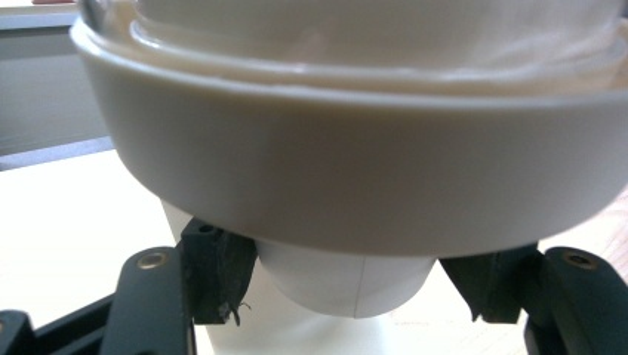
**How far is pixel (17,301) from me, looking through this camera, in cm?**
About 23.8 cm from the camera.

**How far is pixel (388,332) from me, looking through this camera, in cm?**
About 20.8 cm from the camera.

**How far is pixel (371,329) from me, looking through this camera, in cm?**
About 20.7 cm from the camera.

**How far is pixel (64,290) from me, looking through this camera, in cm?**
About 24.4 cm from the camera.

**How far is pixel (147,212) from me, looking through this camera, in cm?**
About 32.8 cm from the camera.

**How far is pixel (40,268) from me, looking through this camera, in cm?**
About 26.6 cm from the camera.

